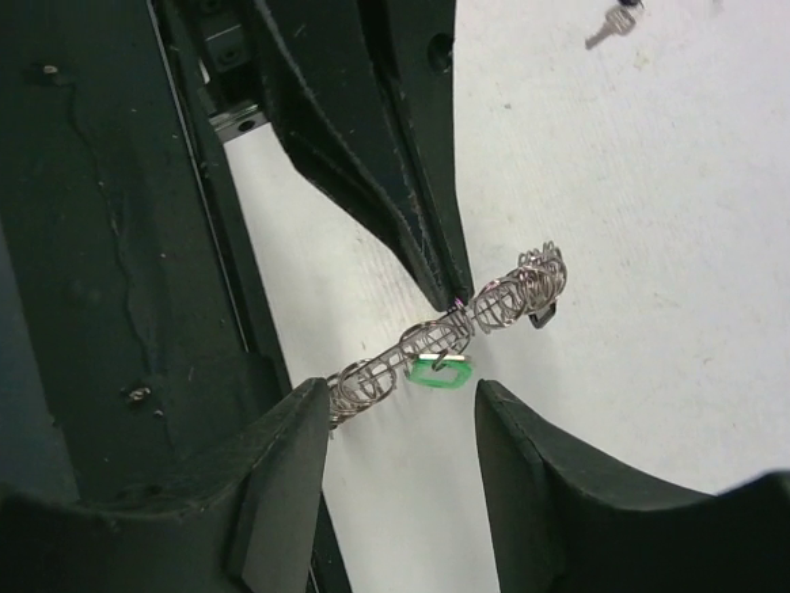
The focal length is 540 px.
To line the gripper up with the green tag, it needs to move 0.8 cm to the right.
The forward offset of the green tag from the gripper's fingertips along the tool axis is 3.4 cm.
